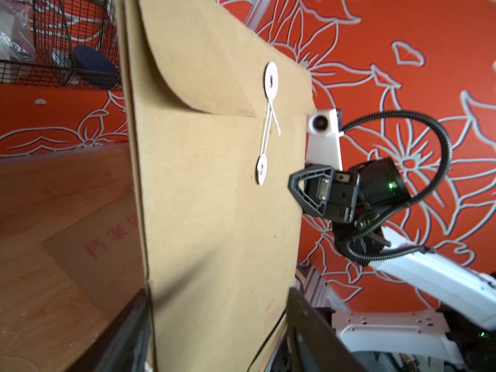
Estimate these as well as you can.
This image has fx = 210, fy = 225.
Along the approach axis only, how far from the fingertips to the brown paper file bag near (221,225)? Use a full sentence.
Looking down the gripper's axis, the fingertips are behind the brown paper file bag by 4.9 cm.
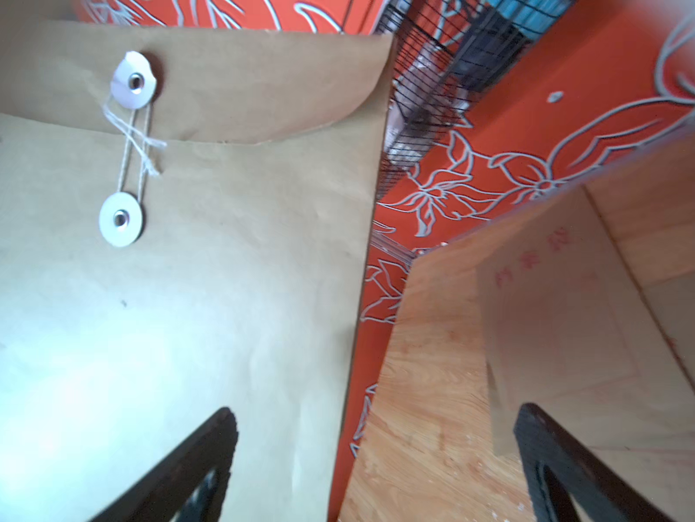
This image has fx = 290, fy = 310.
Along the approach axis only, how far from the fingertips to the white disc near (121,212)? Use a full sentence.
Looking down the gripper's axis, the fingertips are behind the white disc near (121,212) by 10.4 cm.
